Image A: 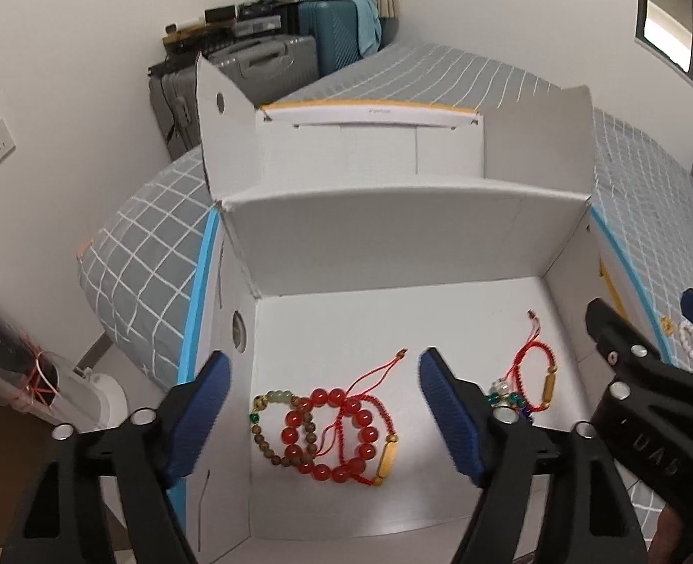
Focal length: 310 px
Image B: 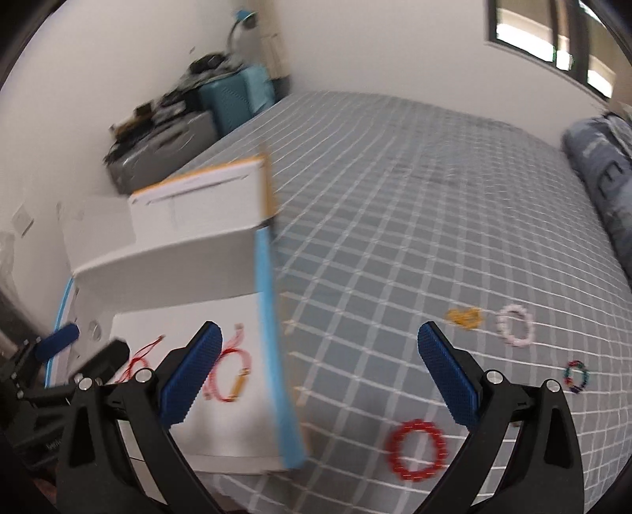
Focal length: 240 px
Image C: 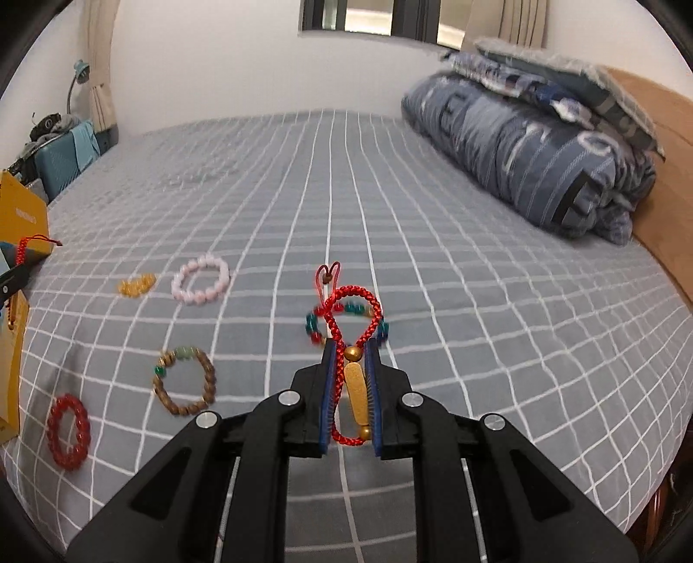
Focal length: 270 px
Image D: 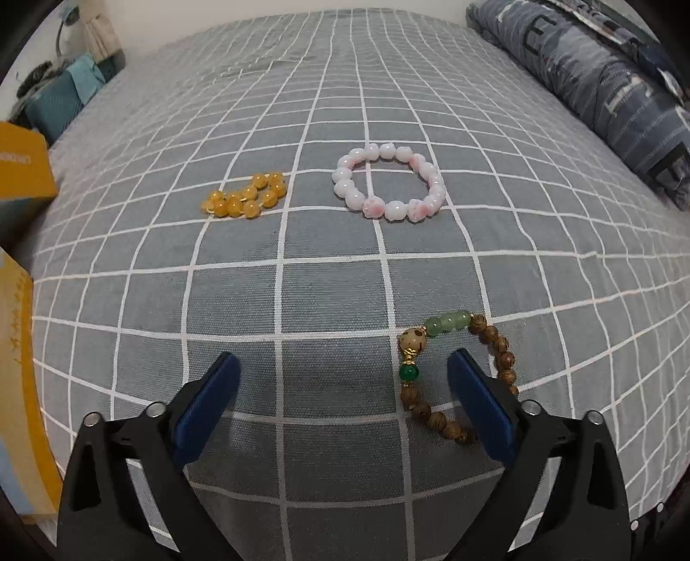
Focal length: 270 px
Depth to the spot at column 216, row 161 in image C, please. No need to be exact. 61cm
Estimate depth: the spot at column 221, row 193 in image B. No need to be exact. 44cm
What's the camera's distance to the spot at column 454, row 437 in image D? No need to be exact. 9cm
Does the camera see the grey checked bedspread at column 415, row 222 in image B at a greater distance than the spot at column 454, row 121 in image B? no
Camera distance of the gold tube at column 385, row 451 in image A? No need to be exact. 21cm
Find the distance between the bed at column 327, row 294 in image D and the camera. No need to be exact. 12cm
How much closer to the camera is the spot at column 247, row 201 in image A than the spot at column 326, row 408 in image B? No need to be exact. 4cm
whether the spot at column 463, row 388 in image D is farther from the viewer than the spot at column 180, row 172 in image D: no
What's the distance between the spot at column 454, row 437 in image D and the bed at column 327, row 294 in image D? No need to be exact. 8cm
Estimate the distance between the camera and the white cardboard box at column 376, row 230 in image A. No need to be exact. 23cm
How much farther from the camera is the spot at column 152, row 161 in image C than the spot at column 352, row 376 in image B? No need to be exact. 38cm
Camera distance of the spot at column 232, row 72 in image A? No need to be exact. 54cm
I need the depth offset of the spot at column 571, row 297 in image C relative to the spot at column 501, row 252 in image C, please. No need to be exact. -7cm
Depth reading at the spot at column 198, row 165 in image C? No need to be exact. 60cm
